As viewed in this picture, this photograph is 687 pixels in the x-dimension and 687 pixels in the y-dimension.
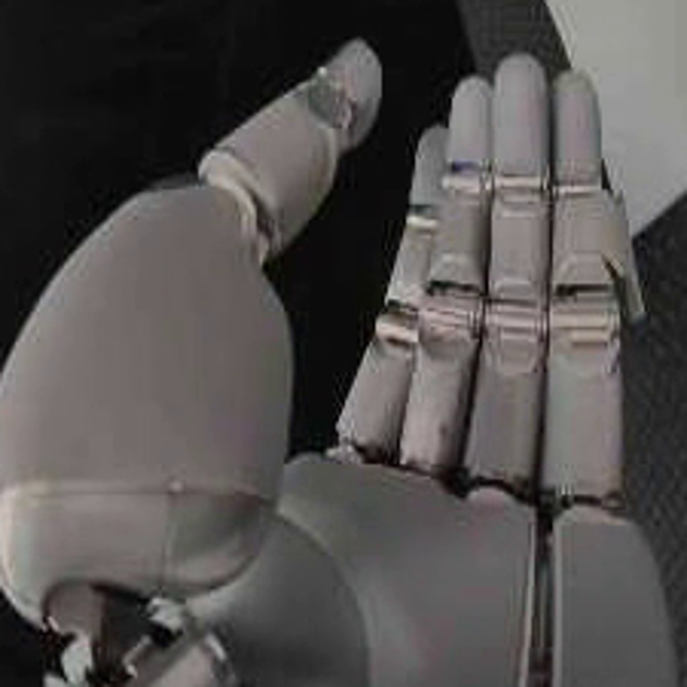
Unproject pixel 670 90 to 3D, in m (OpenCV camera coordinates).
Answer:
(0.146, -0.078, 0.132)

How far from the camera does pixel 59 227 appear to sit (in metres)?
0.75

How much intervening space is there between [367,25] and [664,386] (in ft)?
3.02

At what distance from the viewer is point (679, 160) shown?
0.455ft

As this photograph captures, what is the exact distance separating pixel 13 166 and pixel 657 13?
1.18 metres

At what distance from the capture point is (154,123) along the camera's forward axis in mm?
796

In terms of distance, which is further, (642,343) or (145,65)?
(145,65)

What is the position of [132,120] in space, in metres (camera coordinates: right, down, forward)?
(-0.484, -0.390, 0.797)

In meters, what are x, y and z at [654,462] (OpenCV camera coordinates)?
(0.169, 0.061, 0.192)

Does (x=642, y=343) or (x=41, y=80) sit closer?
(x=642, y=343)

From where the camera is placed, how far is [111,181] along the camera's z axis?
0.77m

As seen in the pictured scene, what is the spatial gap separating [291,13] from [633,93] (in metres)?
0.93

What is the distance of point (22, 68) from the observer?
82.2 centimetres

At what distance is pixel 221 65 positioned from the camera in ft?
2.71

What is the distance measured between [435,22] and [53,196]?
3.187 feet

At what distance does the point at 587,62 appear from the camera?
19.0 cm

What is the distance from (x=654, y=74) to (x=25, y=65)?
134.9 centimetres

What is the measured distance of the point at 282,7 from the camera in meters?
0.86

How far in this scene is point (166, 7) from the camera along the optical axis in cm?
86.1

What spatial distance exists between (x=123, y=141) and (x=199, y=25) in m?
0.32
